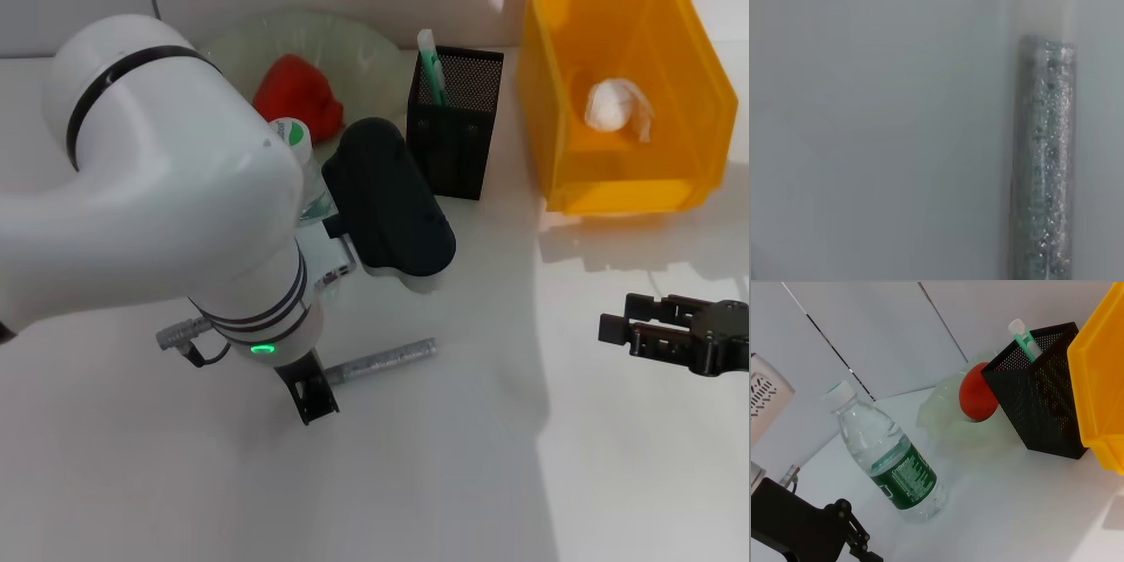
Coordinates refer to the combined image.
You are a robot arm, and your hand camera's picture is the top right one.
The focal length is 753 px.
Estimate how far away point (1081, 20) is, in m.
0.202
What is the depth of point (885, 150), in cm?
20.3
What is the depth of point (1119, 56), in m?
0.199
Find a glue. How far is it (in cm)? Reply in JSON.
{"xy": [1042, 200], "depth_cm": 19.5}
